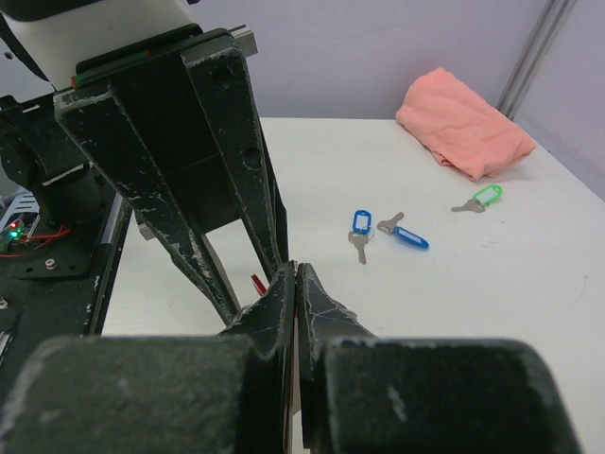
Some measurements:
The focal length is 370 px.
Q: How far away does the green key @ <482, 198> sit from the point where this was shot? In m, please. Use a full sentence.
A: The camera is separated from the green key @ <482, 198> by 0.536 metres.
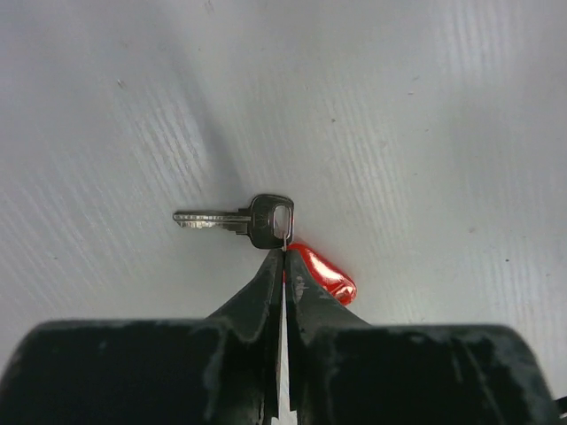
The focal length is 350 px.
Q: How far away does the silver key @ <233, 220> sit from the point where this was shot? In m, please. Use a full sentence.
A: The camera is separated from the silver key @ <233, 220> by 0.152 metres.
